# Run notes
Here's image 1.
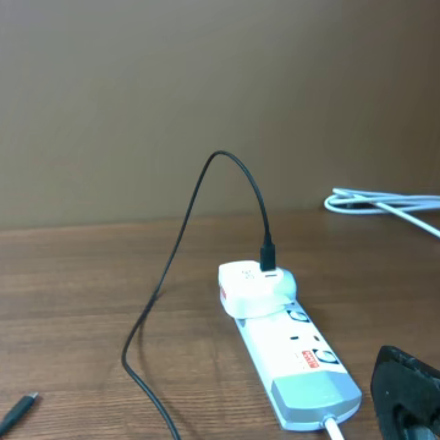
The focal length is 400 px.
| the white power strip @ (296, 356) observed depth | 12.7 in |
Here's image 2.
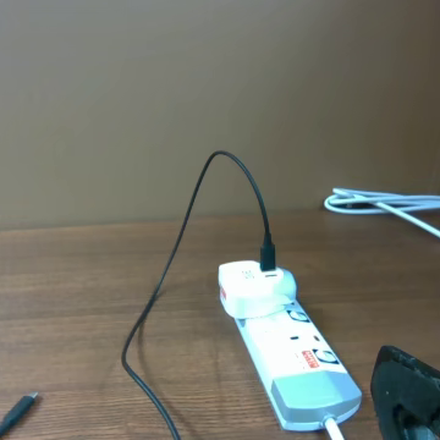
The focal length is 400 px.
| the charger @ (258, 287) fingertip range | 10.9 in |
